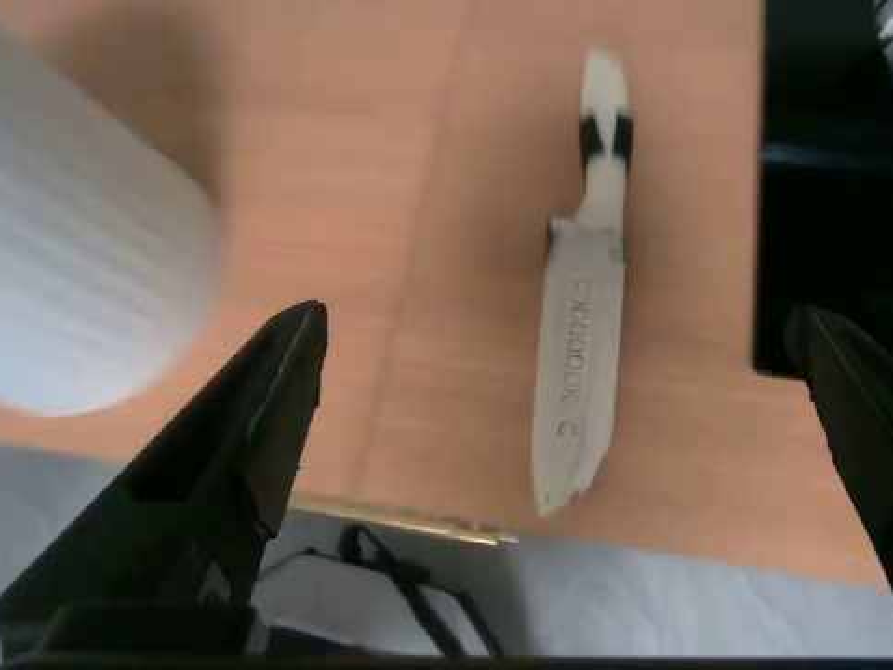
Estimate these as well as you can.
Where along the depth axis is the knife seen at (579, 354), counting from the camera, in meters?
0.310

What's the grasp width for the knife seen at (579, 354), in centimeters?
4.4

